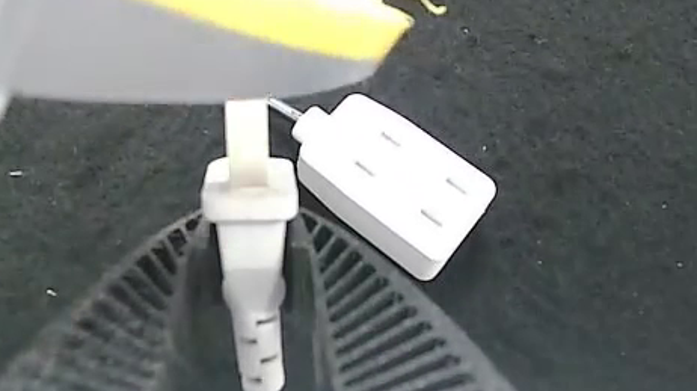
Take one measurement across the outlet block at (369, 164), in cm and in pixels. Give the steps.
Physical span ≈ 5.4 cm
Opposite edges: (304, 115), (464, 236)
Apparent span = √((464 − 304)² + (236 − 115)²) = 201 px
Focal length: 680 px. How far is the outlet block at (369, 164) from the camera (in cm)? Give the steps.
Depth = focal length × physical span / apparent span = 680 × 5.4 / 201 = 18.3 cm
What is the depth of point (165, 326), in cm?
9.4
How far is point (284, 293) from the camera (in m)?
0.121
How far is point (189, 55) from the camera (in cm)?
7.1
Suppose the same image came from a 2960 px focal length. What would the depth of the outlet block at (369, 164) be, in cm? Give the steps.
Depth = focal length × physical span / apparent span = 2960 × 5.4 / 201 = 79.5 cm
